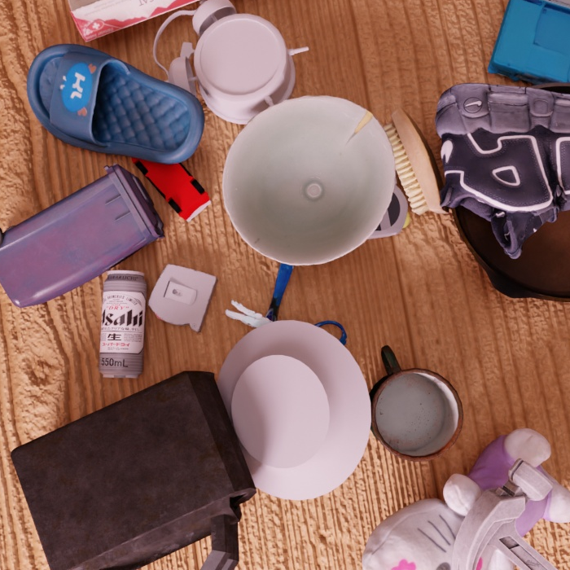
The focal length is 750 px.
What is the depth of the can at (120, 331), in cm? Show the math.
Edge pixels: (125, 270), (120, 378)
Physical size across the line of sight ≈ 11.0 cm
Apparent size = sqrt((125 - 120)^2 + (378 - 270)^2) = 108 px
Depth = focal length * physical size / apparent size = 750 * 11.0 / 108 = 76.4 cm
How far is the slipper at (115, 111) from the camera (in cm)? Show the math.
Edge pixels: (28, 78), (201, 137)
Physical size across the line of sight ≈ 18.8 cm
Apparent size = sqrt((201 - 28)^2 + (137 - 78)^2) = 183 px
Depth = focal length * physical size / apparent size = 750 * 18.8 / 183 = 77.0 cm
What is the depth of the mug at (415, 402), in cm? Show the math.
Edge pixels: (391, 347), (391, 452)
Physical size across the line of sight ≈ 10.2 cm
Apparent size = 452 - 347 = 105 px
Depth = focal length * physical size / apparent size = 750 * 10.2 / 105 = 72.9 cm
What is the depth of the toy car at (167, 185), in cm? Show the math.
Edge pixels: (134, 158), (189, 221)
Physical size across the line of sight ≈ 8.8 cm
Apparent size = sqrt((189 - 134)^2 + (221 - 158)^2) = 84 px
Depth = focal length * physical size / apparent size = 750 * 8.8 / 84 = 78.6 cm
